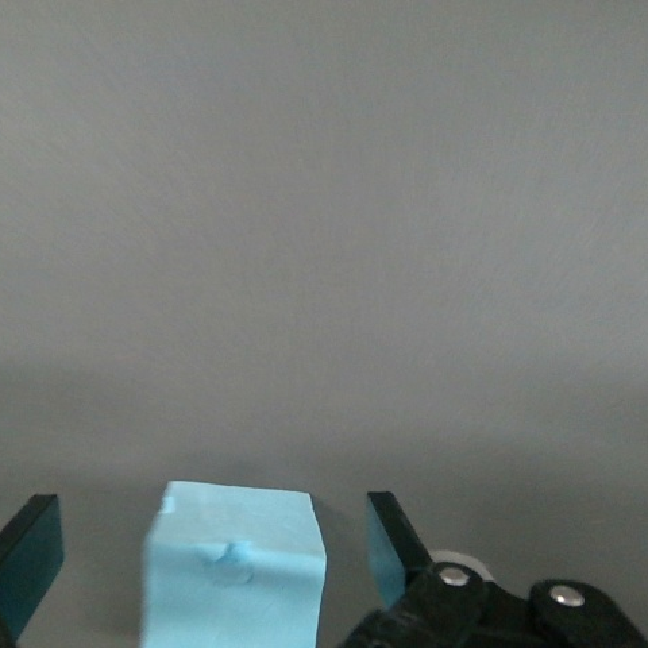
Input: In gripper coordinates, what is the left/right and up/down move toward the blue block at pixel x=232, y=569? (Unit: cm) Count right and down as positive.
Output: (0.5, 2.5)
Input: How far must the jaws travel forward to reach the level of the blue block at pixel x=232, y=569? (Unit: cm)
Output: 1.9
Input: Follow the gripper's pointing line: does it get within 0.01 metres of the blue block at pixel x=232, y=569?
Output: no
